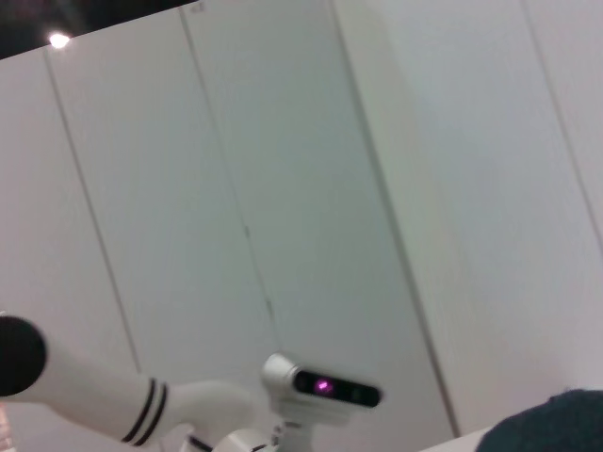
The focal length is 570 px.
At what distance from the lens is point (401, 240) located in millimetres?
1381

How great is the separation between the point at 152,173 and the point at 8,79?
0.424 m

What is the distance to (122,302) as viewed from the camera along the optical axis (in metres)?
1.406

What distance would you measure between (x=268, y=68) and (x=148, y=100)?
0.311 metres

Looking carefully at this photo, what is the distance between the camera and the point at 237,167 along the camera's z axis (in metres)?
1.420

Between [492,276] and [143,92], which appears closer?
[492,276]

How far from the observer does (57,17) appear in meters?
4.059

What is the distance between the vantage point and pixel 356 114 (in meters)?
1.417

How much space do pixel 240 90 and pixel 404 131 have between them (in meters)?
0.477

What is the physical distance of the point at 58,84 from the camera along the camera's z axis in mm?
1431

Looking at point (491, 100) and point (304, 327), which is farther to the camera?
point (304, 327)

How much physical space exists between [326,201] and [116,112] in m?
0.568

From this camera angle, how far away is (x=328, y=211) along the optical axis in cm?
141.0

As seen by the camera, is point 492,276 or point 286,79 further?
point 286,79

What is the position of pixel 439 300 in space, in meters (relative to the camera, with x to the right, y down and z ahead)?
(0.283, 0.157, 1.228)

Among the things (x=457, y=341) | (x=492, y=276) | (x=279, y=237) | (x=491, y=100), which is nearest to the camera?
(x=491, y=100)

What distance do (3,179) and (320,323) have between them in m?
0.855

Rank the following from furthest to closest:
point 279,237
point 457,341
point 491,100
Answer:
point 279,237
point 457,341
point 491,100

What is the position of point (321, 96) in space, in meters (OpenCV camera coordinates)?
(0.034, -0.327, 1.422)

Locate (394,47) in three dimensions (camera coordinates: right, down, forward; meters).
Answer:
(0.145, -0.304, 0.966)

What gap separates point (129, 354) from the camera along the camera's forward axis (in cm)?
139.6

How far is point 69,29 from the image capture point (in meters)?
4.059

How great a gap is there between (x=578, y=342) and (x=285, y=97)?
36.92 inches
